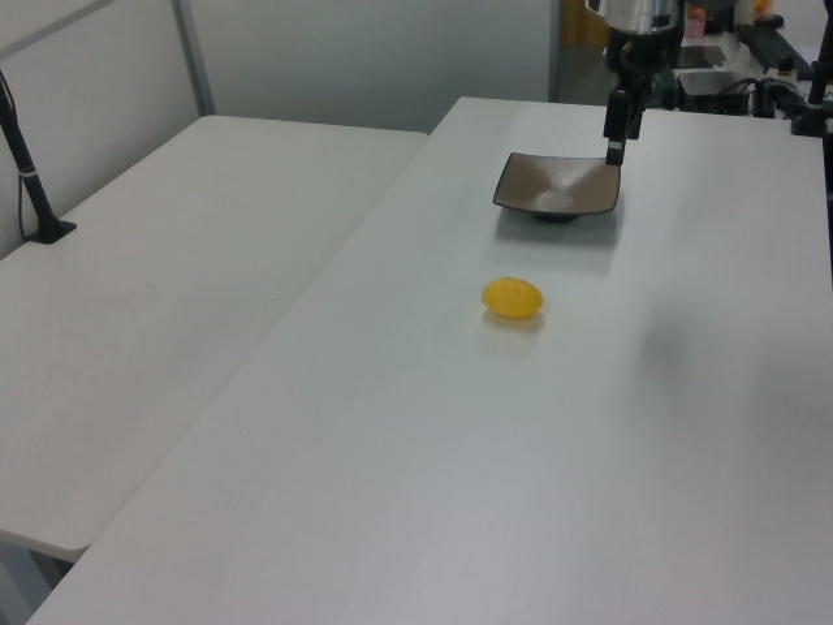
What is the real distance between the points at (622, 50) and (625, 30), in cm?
2.3
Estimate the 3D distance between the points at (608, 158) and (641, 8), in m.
0.19
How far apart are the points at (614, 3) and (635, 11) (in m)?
0.03
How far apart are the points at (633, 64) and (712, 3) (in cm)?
15.3
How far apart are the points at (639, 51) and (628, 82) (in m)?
0.04
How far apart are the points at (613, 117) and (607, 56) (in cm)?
8.2
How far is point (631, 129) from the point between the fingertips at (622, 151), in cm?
4.6
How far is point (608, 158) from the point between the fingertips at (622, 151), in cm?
5.8
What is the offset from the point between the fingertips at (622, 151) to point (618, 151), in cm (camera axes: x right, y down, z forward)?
-2.0, 1.2, -5.7
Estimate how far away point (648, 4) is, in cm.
92.7
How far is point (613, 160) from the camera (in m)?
1.03
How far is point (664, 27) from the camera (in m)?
0.95
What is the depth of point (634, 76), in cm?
98.4
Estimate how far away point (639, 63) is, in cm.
97.4
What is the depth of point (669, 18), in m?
0.94
